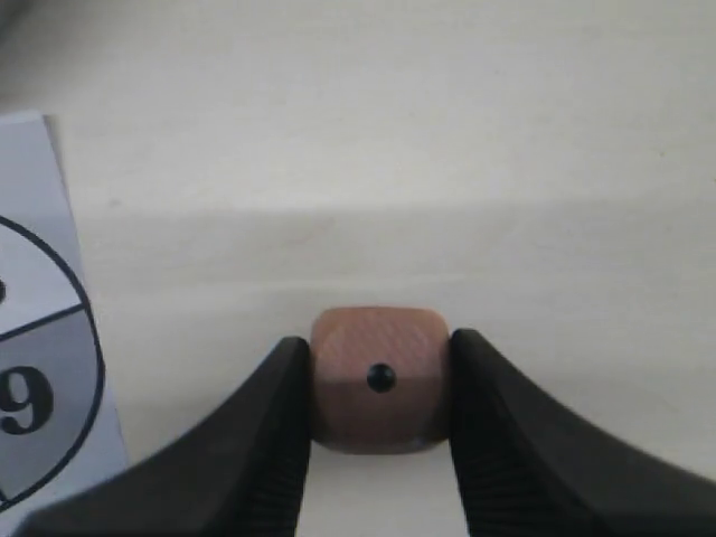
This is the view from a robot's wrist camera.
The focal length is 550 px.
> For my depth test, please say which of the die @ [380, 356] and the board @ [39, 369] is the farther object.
the board
